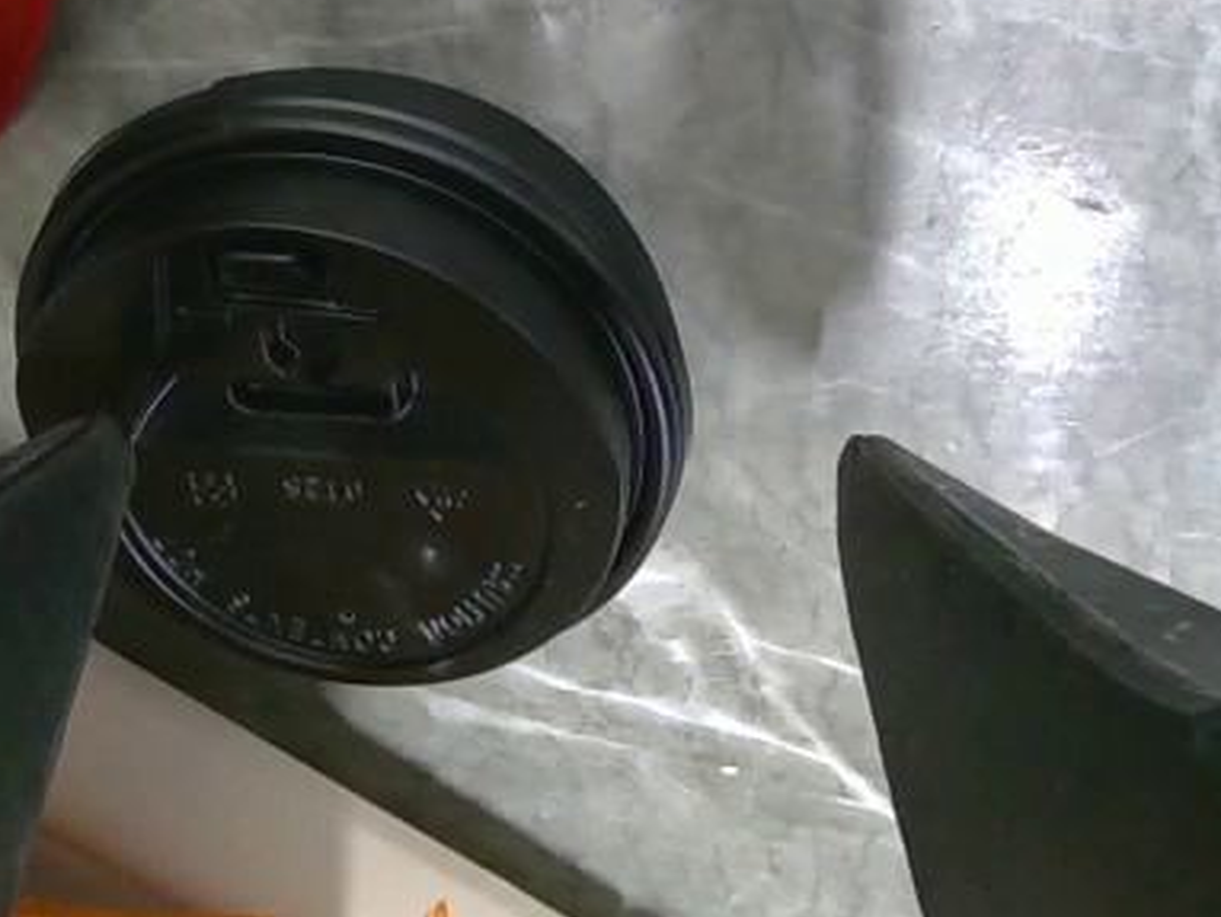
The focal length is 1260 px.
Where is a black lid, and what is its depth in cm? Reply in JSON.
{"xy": [372, 324], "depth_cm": 14.2}
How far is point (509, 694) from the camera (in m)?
0.205
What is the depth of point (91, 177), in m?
0.149
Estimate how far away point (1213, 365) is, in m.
0.158
